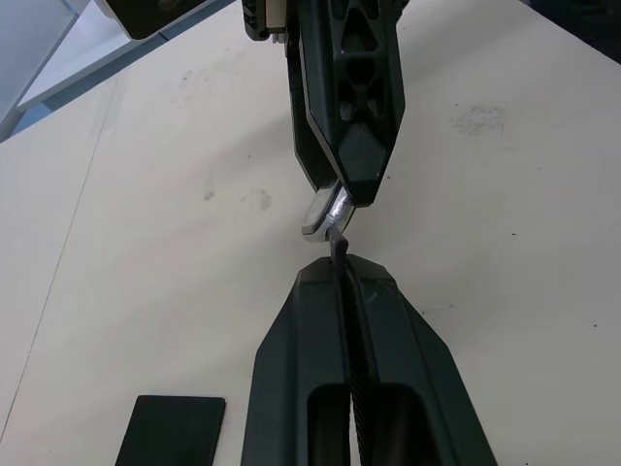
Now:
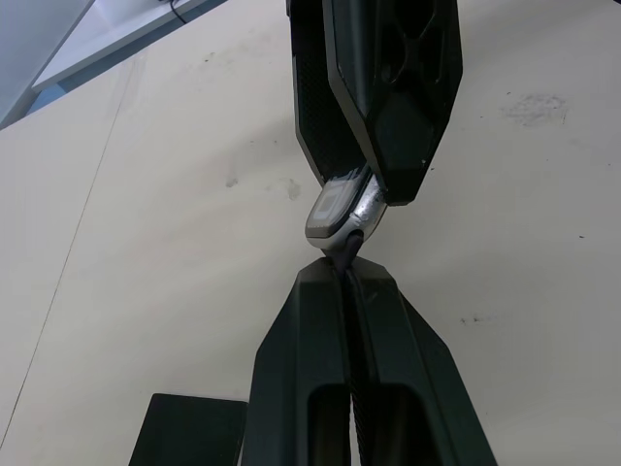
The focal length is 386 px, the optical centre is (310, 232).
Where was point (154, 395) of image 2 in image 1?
[139, 397]
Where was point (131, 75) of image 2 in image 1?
[114, 93]
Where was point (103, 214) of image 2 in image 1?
[89, 229]
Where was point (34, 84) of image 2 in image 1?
[19, 104]
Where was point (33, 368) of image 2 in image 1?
[25, 378]
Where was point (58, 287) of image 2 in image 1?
[48, 301]
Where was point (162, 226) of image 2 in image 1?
[145, 239]
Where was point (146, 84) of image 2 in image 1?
[128, 103]
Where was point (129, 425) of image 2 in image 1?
[117, 425]
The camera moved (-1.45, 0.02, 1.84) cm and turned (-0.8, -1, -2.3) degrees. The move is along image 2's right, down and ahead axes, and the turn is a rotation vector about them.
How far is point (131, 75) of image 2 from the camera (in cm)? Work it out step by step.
Same point in image 1: (114, 93)
Lens distortion: small
Without the rotation = (114, 93) rotated by (0.8, 1, 2.3) degrees = (127, 80)
Shift in y = 80 - 75 = 5 px, too small to triangulate
Estimated depth ≈ 50.2 cm
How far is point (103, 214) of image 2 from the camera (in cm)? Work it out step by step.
Same point in image 1: (89, 229)
Lens distortion: small
Without the rotation = (89, 229) rotated by (0.8, 1, 2.3) degrees = (98, 215)
Shift in x = 98 - 103 = -5 px, too small to triangulate
Estimated depth ≈ 32.3 cm
